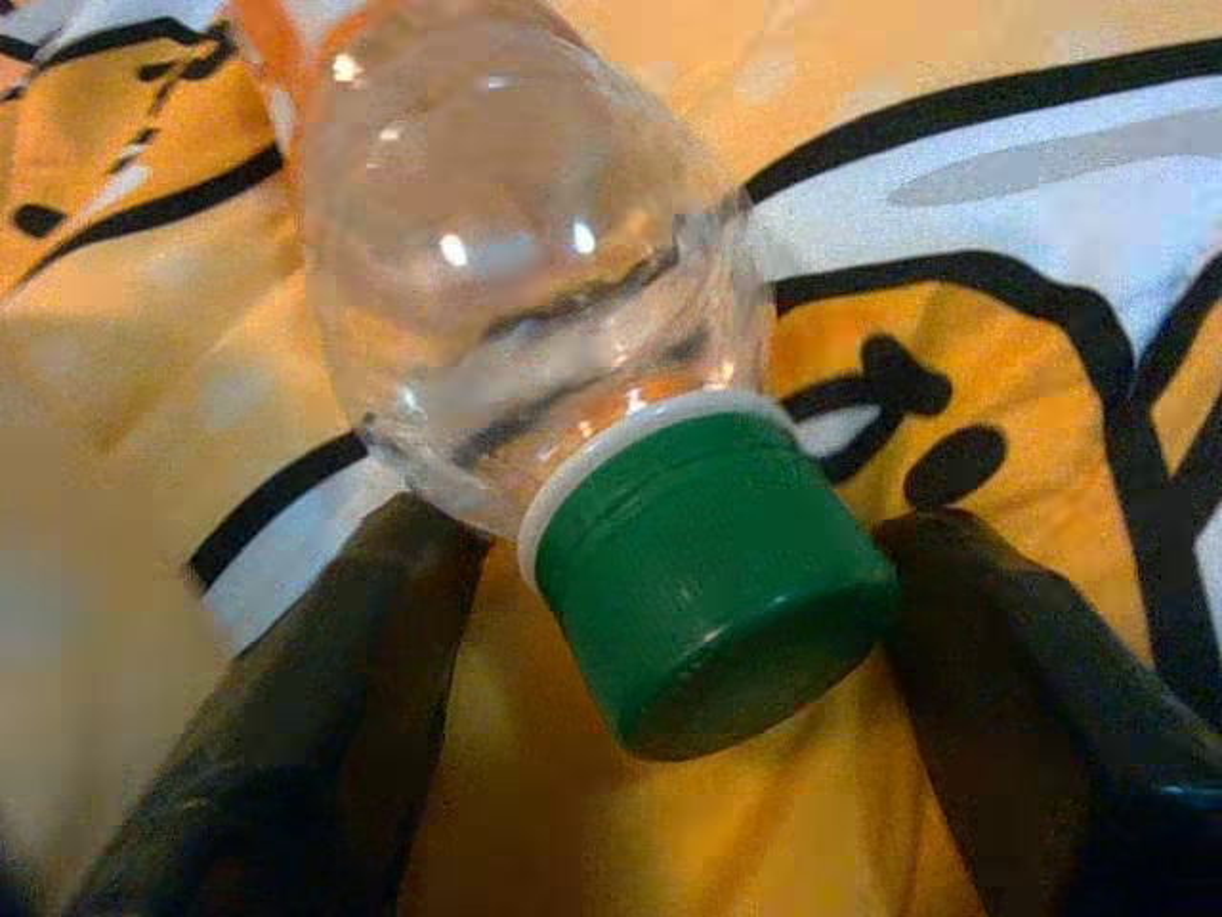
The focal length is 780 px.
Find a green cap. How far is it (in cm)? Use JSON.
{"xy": [713, 577], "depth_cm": 6.6}
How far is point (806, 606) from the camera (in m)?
0.065
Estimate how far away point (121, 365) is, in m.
0.135
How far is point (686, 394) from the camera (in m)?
0.077
